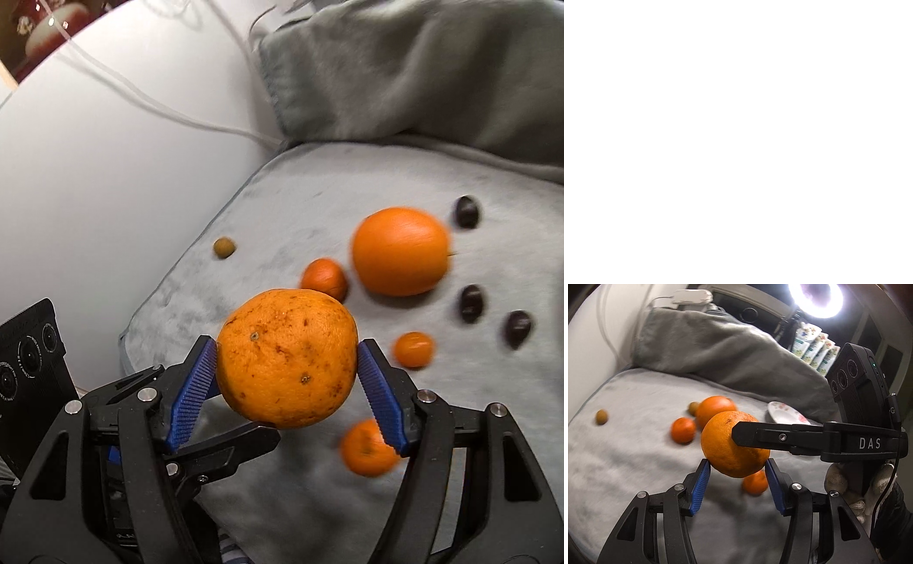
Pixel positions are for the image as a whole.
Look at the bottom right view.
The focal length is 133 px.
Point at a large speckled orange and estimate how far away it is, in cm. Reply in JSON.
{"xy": [732, 444], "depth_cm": 10.6}
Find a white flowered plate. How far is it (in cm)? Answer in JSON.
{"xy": [786, 414], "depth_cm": 40.5}
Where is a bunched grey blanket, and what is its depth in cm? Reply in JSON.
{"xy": [708, 346], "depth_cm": 30.3}
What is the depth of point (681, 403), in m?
0.26
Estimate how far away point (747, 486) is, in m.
0.17
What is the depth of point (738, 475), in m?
0.11
